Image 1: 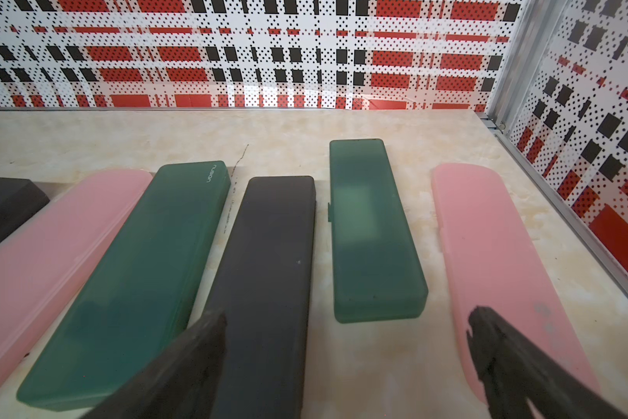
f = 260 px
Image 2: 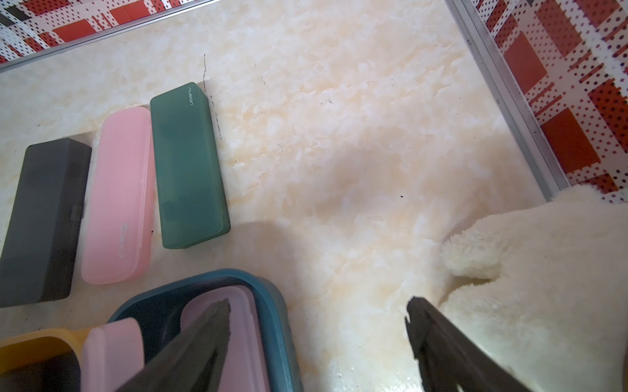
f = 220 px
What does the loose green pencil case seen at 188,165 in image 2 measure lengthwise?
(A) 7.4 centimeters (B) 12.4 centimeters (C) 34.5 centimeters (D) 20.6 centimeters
D
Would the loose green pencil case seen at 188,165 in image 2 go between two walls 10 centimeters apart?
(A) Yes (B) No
A
